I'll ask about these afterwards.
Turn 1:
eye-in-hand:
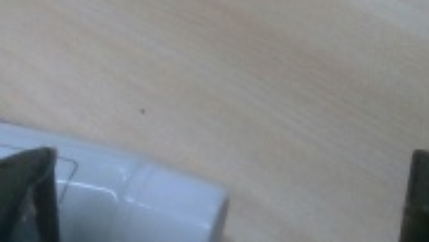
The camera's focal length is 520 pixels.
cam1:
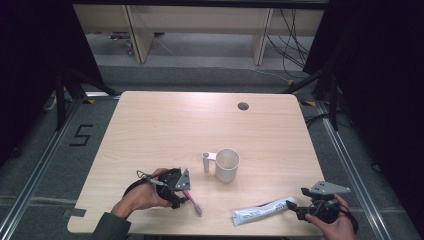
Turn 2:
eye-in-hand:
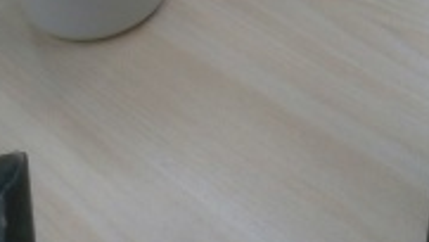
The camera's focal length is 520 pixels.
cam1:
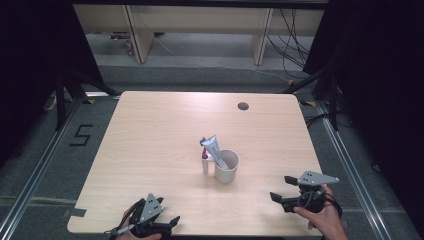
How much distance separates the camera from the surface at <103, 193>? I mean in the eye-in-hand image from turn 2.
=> 179 mm.
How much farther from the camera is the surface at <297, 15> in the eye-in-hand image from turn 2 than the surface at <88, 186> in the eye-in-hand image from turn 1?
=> 124 mm.
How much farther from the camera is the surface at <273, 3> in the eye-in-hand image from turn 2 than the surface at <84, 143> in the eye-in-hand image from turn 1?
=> 119 mm.
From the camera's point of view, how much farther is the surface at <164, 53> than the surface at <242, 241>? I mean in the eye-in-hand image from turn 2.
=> 58 mm.
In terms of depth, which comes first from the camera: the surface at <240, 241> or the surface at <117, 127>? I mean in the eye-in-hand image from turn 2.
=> The surface at <240, 241>.
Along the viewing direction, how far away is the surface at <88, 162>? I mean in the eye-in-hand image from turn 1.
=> 112 mm.
